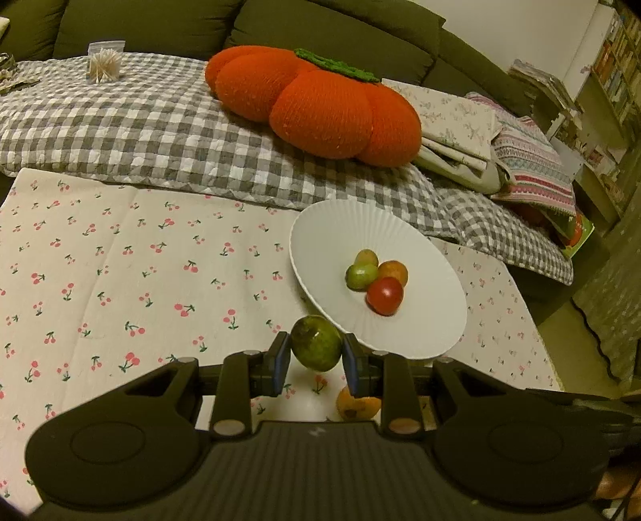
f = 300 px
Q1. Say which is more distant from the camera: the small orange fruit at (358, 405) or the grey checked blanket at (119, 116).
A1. The grey checked blanket is farther.

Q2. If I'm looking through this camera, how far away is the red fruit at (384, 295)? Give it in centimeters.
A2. It's 29.2cm away.

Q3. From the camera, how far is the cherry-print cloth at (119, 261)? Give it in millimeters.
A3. Roughly 237mm.

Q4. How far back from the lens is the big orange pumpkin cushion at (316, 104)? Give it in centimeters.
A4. About 31.6cm from the camera.

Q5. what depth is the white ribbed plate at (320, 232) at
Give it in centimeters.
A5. Around 32.9cm.

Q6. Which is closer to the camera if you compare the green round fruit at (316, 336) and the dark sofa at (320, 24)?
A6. The green round fruit.

